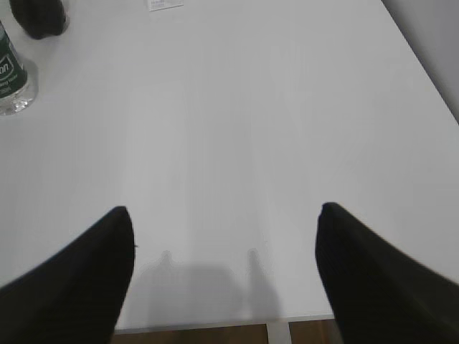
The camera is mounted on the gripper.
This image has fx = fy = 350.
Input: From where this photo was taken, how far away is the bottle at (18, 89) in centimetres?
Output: 32.8 cm
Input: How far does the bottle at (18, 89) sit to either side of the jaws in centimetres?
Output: 18.9 cm to the left
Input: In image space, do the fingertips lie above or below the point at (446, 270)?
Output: above
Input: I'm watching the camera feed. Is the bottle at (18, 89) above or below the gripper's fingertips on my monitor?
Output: above
